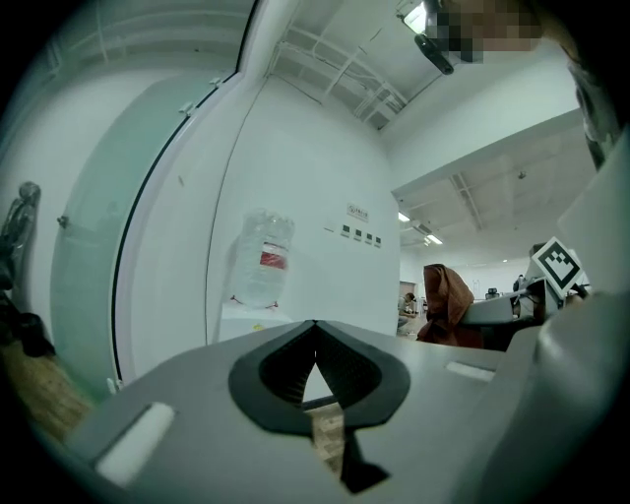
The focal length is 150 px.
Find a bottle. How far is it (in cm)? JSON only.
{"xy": [263, 247], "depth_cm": 60.7}
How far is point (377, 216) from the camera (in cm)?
134.4
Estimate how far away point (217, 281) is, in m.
0.704
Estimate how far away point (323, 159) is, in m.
1.133
